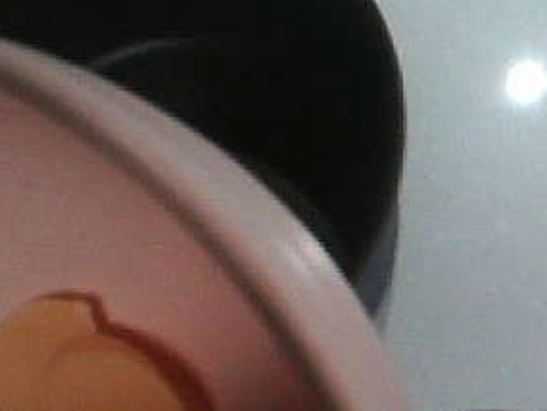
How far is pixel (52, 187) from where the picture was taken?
It's about 141 mm away.

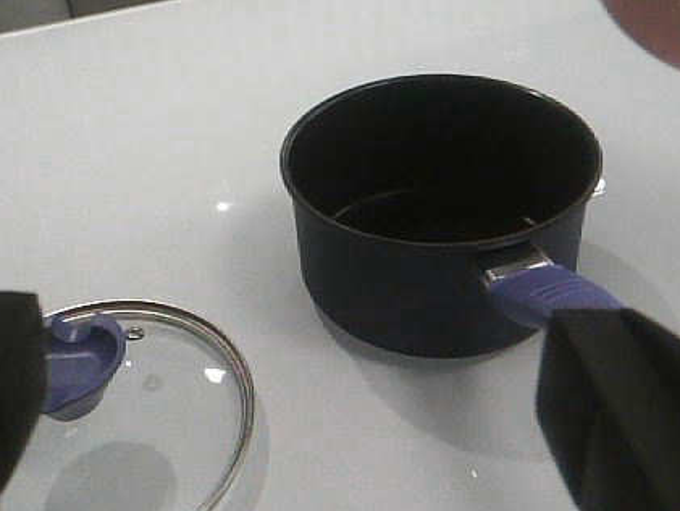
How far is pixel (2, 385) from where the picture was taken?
It's about 85 mm away.

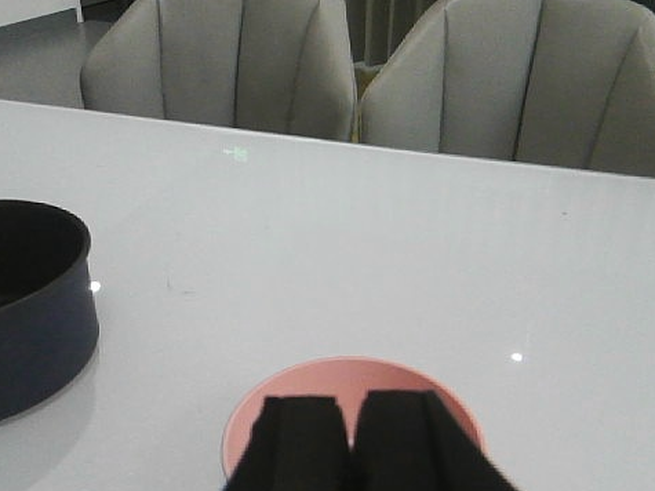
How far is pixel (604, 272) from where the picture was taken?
It's about 617 mm away.

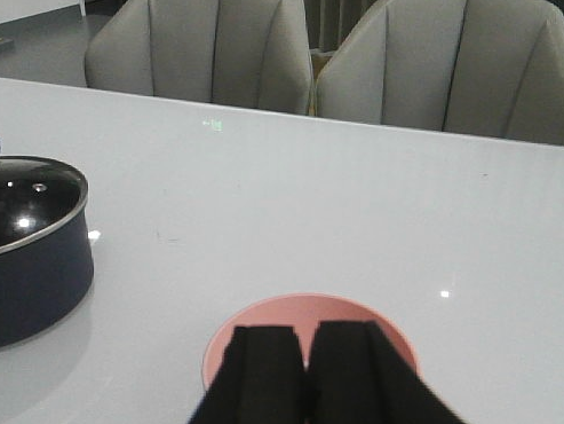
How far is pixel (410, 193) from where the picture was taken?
It's about 677 mm away.

